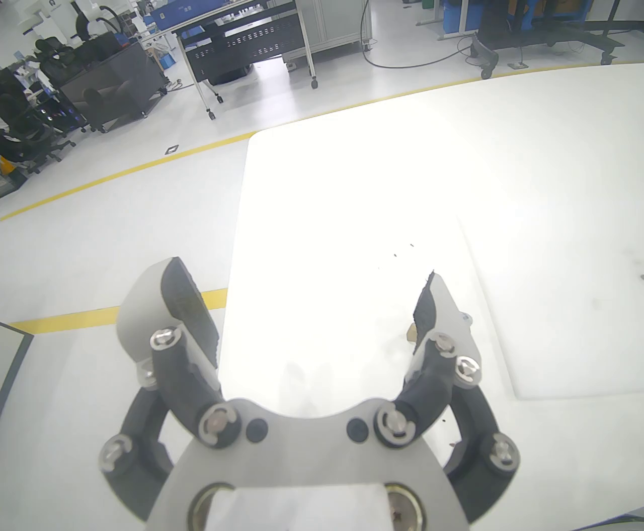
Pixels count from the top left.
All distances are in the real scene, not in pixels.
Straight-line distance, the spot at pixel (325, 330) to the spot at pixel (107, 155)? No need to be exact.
Best guess: 3.6m.
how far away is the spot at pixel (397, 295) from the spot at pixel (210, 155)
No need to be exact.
2.2m
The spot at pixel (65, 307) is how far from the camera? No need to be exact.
Depth: 1.4m.
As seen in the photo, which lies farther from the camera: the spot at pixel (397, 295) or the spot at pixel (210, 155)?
The spot at pixel (210, 155).
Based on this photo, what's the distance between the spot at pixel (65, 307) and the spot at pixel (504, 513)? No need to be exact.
Approximately 2.1m.
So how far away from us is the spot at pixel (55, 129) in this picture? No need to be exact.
Estimated at 3.5m.
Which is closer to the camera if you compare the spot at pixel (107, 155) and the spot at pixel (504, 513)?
That's the spot at pixel (504, 513).
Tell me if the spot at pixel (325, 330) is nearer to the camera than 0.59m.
yes
